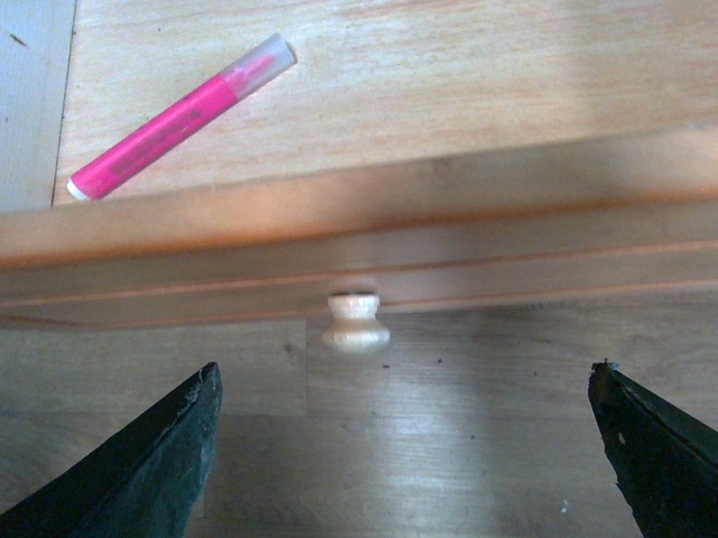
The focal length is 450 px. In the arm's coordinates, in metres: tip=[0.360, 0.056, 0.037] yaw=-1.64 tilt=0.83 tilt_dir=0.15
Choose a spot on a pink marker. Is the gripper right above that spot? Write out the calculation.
Pink marker: at (168, 118)
Where the gripper would land: (449, 396)
Gap right in the image ~ -0.121 m
Gap up in the image ~ 0.128 m
Image right, in the arm's axes = (cos(yaw), sin(yaw)) = (cos(-1.64), sin(-1.64)) = (-0.069, -0.998)
Image up, in the arm's axes = (-sin(yaw), cos(yaw)) = (0.998, -0.069)
Move = gap right * image right + gap up * image up = -0.121 * (-0.069, -0.998) + 0.128 * (0.998, -0.069) = (0.136, 0.112) m
New position = tip + move = (0.360, 0.056) + (0.136, 0.112) = (0.496, 0.168) m
Length of the move = sqrt(0.136**2 + 0.112**2) = 0.176 m
Lined up (within 0.02 m)? 0.176 >= 0.02, so no
